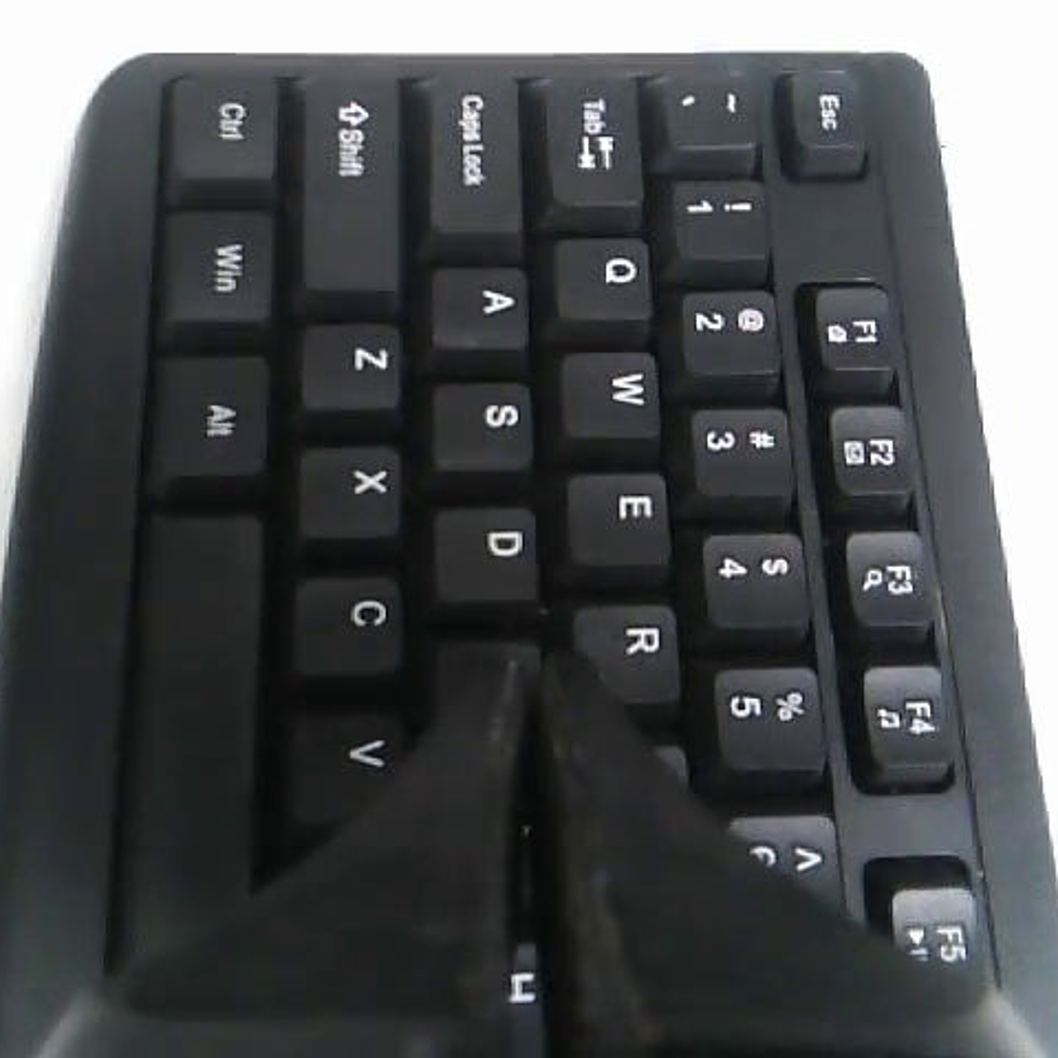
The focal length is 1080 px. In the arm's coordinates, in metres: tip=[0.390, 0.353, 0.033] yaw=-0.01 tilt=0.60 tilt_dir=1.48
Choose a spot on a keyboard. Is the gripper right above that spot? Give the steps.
Keyboard: at (534, 353)
Going straight down, the gripper lands at: (513, 781)
Offset right in the picture ~ 0.003 m
Offset up in the picture ~ 0.062 m
Picture right, in the arm's axes = (cos(yaw), sin(yaw)) = (cos(-0.01), sin(-0.01)) = (1.000, -0.010)
Picture up, in the arm's axes = (-sin(yaw), cos(yaw)) = (0.010, 1.000)
Move = offset right * picture right + offset up * picture up = 0.003 * (1.000, -0.010) + 0.062 * (0.010, 1.000) = (0.004, 0.062) m
New position = tip + move = (0.390, 0.353) + (0.004, 0.062) = (0.394, 0.415) m
Distance to move = sqrt(0.004**2 + 0.062**2) = 0.062 m
Lined up (within 0.02 m)? 0.062 >= 0.02, so no
